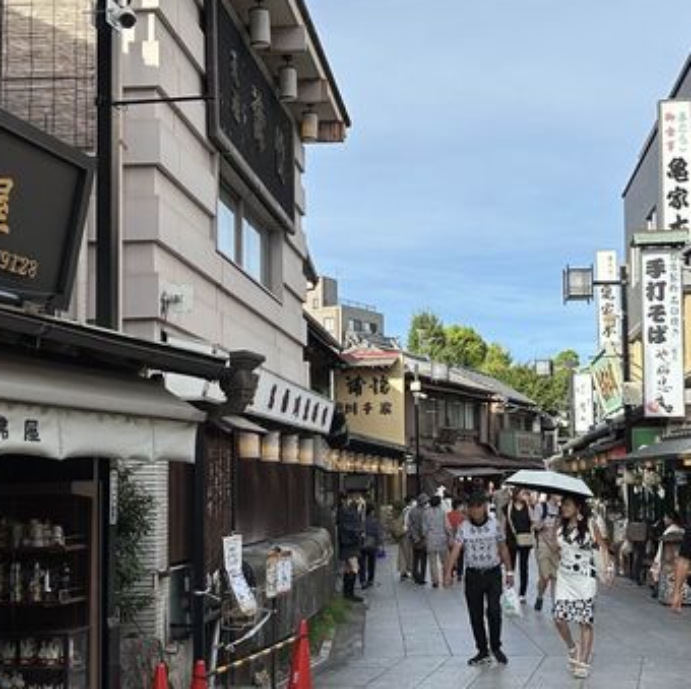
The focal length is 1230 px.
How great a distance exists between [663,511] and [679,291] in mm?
5121

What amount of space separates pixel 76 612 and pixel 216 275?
26.1 ft

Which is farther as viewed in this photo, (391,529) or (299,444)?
(391,529)

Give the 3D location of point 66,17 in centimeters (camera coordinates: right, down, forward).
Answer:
(-305, -357, 1367)

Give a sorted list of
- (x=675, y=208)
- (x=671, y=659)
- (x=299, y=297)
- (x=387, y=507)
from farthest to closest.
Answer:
1. (x=387, y=507)
2. (x=675, y=208)
3. (x=299, y=297)
4. (x=671, y=659)

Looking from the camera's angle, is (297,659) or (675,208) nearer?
(297,659)

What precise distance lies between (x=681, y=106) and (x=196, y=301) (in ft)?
56.0

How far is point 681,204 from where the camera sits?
27.9 metres

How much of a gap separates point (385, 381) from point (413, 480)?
53.4 ft

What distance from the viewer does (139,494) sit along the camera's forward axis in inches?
470

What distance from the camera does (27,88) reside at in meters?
13.5

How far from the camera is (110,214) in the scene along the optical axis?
29.9 ft

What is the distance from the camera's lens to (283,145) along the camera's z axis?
67.4ft

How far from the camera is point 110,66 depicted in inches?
369

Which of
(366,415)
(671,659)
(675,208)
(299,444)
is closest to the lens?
(671,659)

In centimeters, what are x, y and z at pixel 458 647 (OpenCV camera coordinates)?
(148, 396, 1589)

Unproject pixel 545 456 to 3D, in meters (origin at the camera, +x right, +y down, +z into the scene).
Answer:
(12.50, 6.98, 75.99)

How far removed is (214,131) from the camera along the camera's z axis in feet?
50.5

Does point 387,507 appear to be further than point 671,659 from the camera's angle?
Yes

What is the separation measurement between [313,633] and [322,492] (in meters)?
13.7

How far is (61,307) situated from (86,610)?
227 centimetres

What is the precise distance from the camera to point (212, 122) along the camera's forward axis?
15364mm

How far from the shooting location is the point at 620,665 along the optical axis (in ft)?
45.7
